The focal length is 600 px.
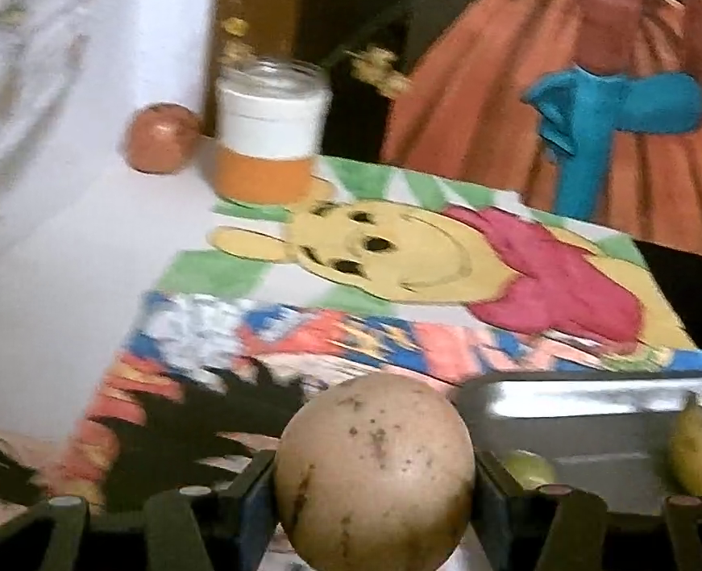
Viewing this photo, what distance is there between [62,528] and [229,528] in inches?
1.27

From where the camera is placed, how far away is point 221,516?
0.347 ft

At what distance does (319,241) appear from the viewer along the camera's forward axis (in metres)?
0.448

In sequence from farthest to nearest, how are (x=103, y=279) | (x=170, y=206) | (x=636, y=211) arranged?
(x=636, y=211), (x=170, y=206), (x=103, y=279)

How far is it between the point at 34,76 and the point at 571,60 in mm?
626

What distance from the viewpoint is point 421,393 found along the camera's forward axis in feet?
0.457

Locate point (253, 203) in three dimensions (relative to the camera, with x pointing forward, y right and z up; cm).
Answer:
(47.6, -7.9, 6.6)

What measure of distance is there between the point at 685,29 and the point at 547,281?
485 mm

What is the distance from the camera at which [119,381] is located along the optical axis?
0.285 metres

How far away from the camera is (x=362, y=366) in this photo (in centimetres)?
32.4

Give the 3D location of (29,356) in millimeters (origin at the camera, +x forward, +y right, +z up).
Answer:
(288, -174, -36)

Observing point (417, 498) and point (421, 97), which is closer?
point (417, 498)

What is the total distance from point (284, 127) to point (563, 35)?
1.448ft

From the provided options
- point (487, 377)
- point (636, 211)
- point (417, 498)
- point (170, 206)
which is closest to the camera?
point (417, 498)

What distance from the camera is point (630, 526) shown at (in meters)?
0.090

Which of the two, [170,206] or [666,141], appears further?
[666,141]

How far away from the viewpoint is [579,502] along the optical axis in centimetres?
9.7

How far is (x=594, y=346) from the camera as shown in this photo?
347 mm

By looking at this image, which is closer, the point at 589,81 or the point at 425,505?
the point at 425,505

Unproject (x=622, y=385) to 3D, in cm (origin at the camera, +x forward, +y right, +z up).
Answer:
(31.8, 15.7, -5.6)

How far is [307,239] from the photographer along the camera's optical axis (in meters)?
0.444

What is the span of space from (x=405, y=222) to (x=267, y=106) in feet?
0.479

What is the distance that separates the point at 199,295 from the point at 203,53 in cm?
28.8
